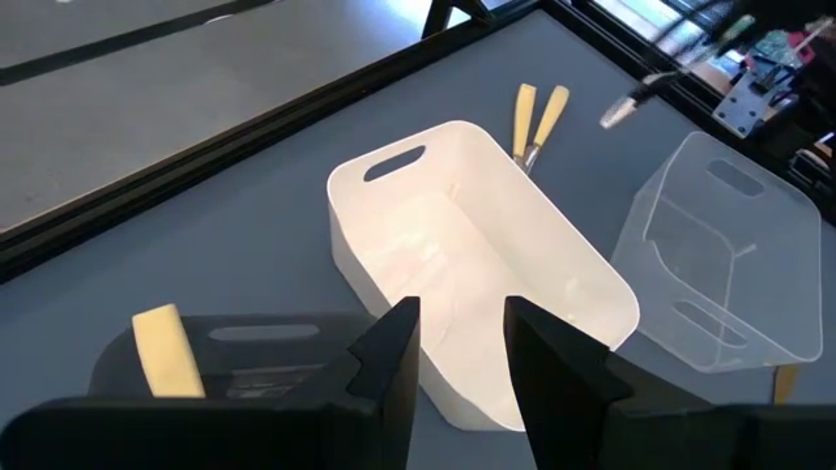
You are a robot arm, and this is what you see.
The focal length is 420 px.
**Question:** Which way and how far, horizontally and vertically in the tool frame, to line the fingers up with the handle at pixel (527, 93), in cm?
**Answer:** Aligning the claw with the handle at pixel (527, 93) in the end effector's frame takes 10.7 centimeters right and 4.8 centimeters up.

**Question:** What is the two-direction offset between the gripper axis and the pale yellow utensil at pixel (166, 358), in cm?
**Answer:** In the gripper frame, pointing the fingers straight at the pale yellow utensil at pixel (166, 358) calls for a shift of 12.4 centimeters left and 5.8 centimeters down.

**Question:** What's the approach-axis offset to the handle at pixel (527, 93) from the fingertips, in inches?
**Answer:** 16.1 inches ahead.

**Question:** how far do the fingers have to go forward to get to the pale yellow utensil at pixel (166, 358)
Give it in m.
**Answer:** 0.060 meters or so.

